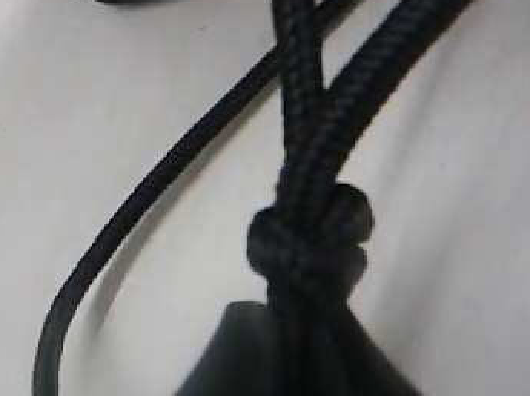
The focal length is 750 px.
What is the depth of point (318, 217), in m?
0.122
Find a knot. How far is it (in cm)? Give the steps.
Location: (321, 261)
Endpoints: (251, 229), (360, 247)
Span in the image = √((360 - 251)² + (247 - 229)²) = 110 px
Real span ≈ 1.9 cm
Depth = focal length · real span / span in the image = 750 · 1.9 / 110 = 13.0 cm
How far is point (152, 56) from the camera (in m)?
0.257
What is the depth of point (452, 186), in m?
0.222
